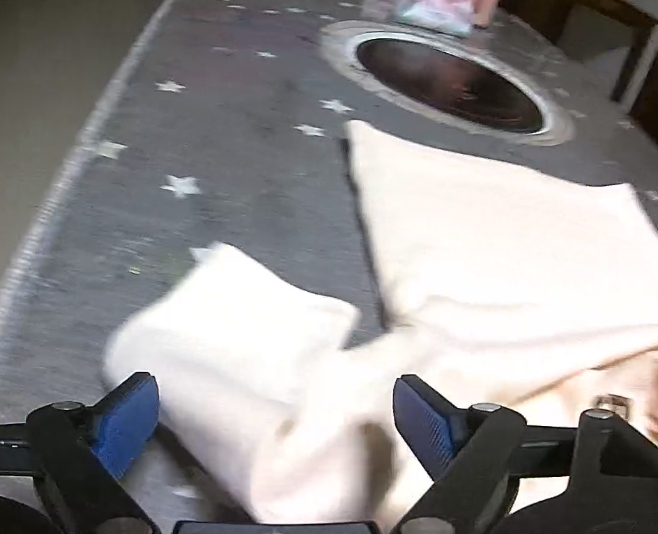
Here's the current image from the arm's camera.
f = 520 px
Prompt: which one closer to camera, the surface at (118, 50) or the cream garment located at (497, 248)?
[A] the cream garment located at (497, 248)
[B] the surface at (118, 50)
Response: A

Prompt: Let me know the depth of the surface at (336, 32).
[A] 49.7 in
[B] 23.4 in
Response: B

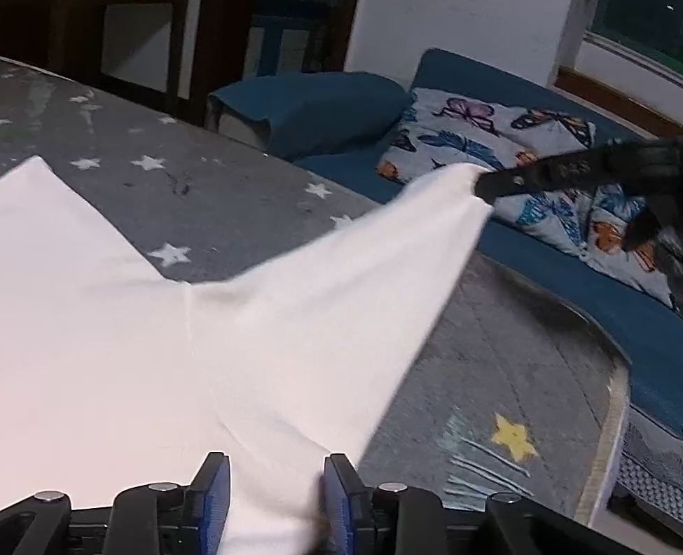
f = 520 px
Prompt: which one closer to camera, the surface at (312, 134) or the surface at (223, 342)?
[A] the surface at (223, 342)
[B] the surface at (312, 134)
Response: A

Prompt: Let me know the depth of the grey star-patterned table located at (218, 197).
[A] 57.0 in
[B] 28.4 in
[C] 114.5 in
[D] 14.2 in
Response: D

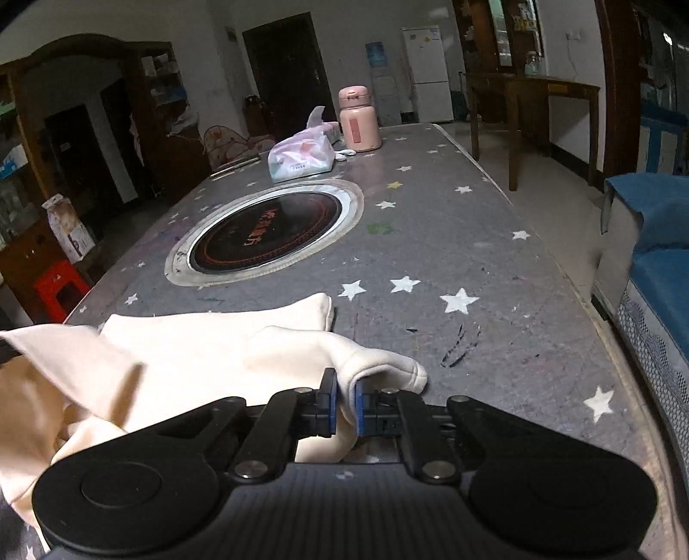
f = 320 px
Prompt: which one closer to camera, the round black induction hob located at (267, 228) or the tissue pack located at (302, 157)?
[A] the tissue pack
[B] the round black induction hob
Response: B

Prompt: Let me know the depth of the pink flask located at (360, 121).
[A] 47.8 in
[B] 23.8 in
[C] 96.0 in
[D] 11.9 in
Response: B

